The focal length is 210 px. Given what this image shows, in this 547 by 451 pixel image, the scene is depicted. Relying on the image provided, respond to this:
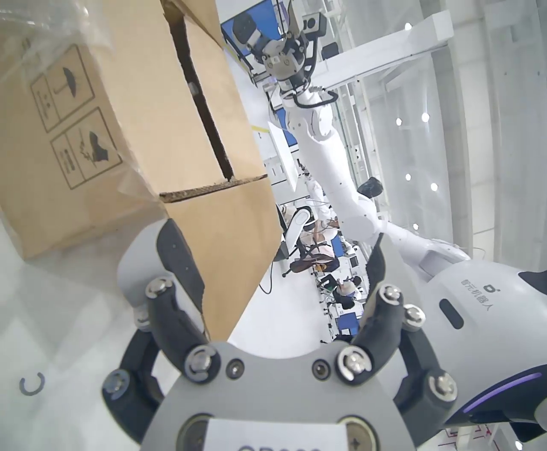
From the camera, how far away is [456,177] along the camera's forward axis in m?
4.809

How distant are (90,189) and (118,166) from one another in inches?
1.07

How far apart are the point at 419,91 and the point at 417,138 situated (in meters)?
1.170

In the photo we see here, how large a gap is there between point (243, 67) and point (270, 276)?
13.399ft

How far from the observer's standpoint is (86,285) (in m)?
0.205

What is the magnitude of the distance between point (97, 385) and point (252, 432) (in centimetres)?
25.1

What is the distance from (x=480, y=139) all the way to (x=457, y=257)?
5.645 metres

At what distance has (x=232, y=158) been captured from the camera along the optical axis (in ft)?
0.912

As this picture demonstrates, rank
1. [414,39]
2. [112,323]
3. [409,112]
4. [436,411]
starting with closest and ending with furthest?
1. [436,411]
2. [112,323]
3. [414,39]
4. [409,112]

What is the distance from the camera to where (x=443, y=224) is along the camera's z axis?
18.387 feet

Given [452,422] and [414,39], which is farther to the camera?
[414,39]

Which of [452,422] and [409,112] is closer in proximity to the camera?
[452,422]

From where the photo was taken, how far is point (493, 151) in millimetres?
4125

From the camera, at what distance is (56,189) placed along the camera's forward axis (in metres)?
0.124

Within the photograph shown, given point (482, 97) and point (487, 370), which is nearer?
point (487, 370)

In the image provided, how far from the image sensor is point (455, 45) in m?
3.419

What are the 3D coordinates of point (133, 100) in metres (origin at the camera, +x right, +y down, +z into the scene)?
(-0.092, -0.079, 0.123)

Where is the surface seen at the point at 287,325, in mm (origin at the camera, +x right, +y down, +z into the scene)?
(130, 1448, 2926)

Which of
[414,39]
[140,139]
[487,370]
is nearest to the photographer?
[140,139]

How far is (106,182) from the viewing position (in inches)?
4.63

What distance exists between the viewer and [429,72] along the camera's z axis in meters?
4.210

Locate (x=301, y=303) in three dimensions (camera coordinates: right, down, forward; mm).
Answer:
(413, 1412, 3686)

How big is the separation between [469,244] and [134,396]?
7256 millimetres
